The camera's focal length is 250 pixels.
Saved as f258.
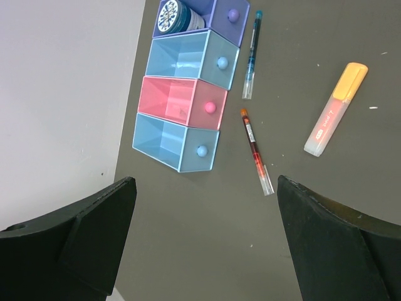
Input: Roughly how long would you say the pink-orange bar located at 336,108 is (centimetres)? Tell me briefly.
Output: About 11.9cm, I think.
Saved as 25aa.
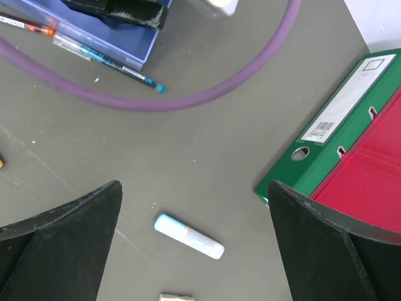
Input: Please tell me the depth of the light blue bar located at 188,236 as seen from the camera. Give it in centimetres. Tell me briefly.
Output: It's about 35.3cm away.
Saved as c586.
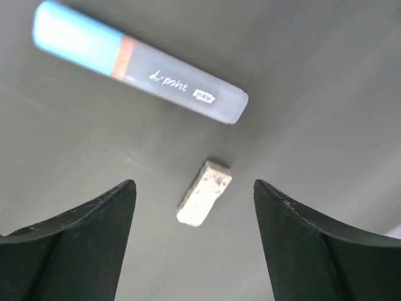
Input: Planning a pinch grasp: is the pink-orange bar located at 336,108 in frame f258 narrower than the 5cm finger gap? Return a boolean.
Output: True
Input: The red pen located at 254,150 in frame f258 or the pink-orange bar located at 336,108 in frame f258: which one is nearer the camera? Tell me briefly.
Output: The closer one is the pink-orange bar.
